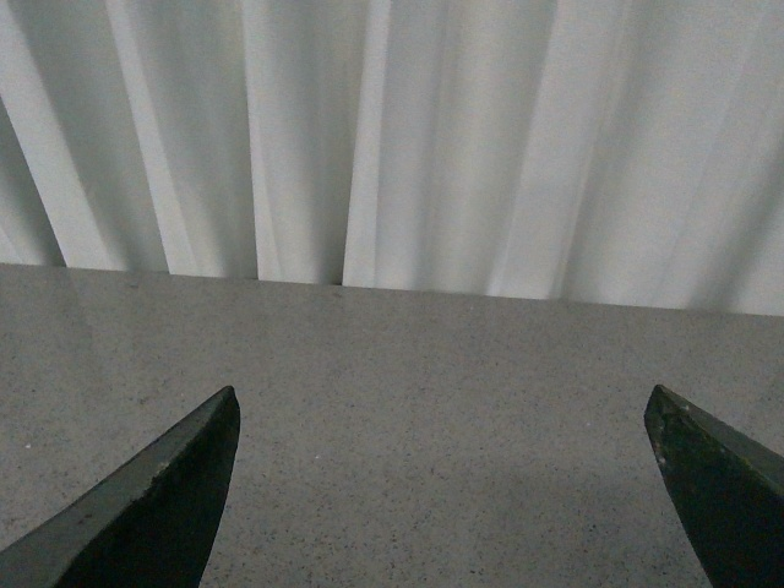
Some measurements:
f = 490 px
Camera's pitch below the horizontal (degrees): 31
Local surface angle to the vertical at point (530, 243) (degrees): 5
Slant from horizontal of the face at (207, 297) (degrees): 0
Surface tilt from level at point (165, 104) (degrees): 86
